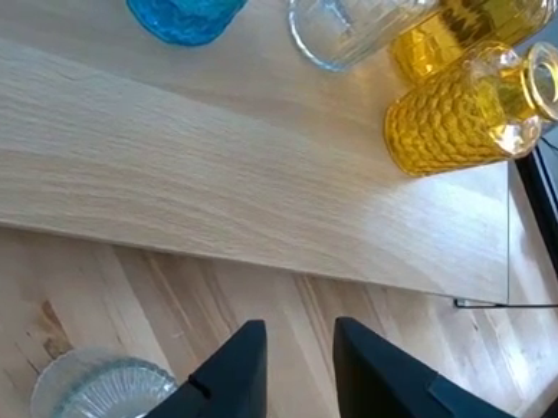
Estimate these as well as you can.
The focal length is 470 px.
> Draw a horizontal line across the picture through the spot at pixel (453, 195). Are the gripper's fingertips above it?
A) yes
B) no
B)
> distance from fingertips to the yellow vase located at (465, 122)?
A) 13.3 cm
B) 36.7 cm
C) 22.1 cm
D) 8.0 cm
C)
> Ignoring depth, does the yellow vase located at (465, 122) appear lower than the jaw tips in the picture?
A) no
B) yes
A)
